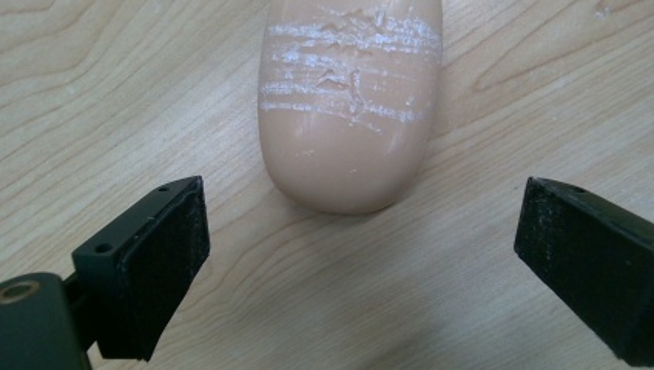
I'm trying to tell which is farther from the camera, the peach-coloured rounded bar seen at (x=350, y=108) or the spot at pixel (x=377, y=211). the spot at pixel (x=377, y=211)
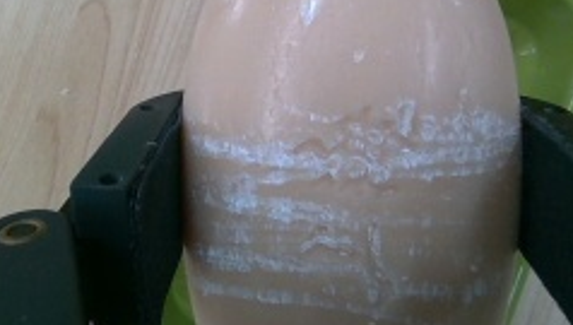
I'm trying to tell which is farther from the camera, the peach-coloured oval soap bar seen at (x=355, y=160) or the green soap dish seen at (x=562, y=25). the green soap dish
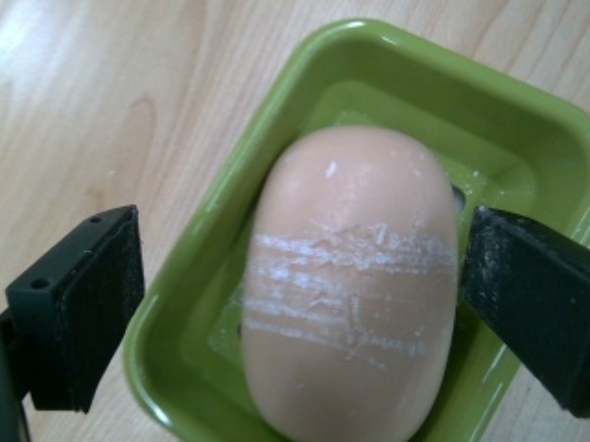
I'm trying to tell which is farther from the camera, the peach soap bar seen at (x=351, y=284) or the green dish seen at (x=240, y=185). the green dish
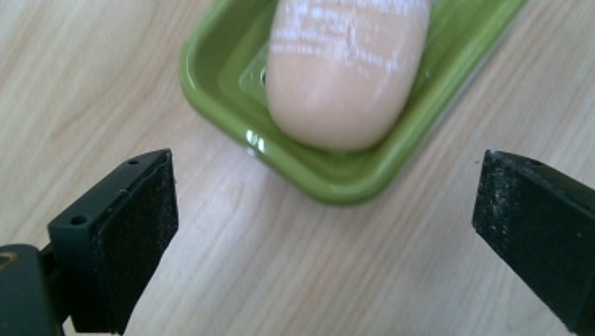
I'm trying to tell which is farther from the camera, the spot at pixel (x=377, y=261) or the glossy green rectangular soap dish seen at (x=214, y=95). the spot at pixel (x=377, y=261)
